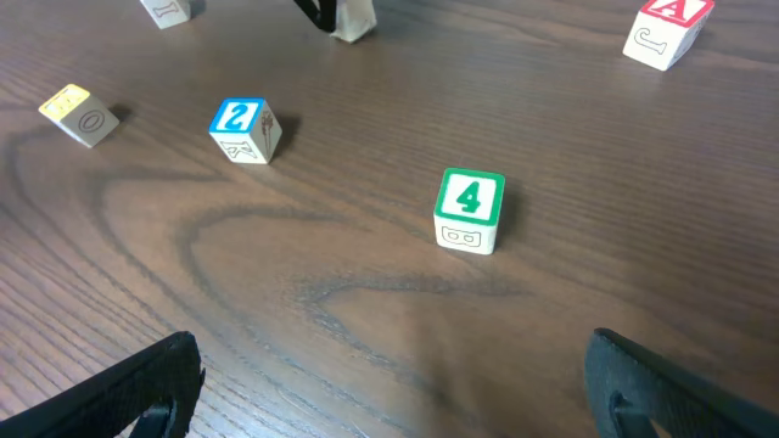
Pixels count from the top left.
1. How far apart are the fingertips and the block @ column 469, row 202 (centimeters)? Round it. Use a full sentence.
The distance from the fingertips to the block @ column 469, row 202 is 11 cm.
